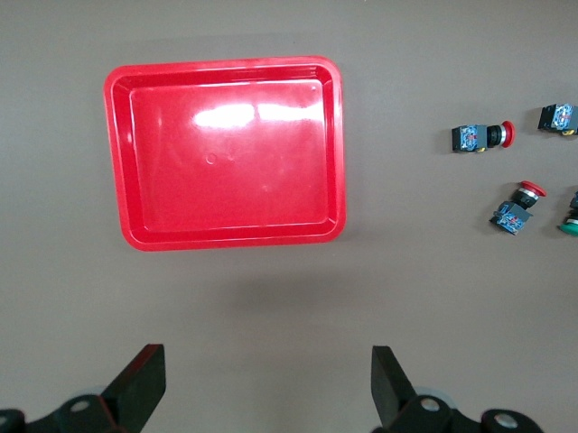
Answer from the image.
depth of the red tray at column 227, row 153
Looks like 20.5 inches.
From where this photo was taken, how far away is the point at column 417, row 69?
Around 19.9 inches.
Estimate the real-world distance between the point at column 417, row 69 and the red tray at column 227, row 153.
Approximately 12.0 inches.
How much distance separates the camera from the point at column 204, row 366?
The camera is 23.0 inches from the point at column 204, row 366.
Work out how far the point at column 123, row 313 is from the camera's viewpoint.
It's about 22.3 inches away.
I want to know how far the point at column 512, row 78 is from the point at column 420, row 289.
I get 13.6 inches.
In this picture, how far from the camera is the point at column 512, row 78?
It's about 20.1 inches away.
I need the actual distance from the point at column 123, row 313 to the point at column 204, row 366, not the on-screen one.
6.3 inches
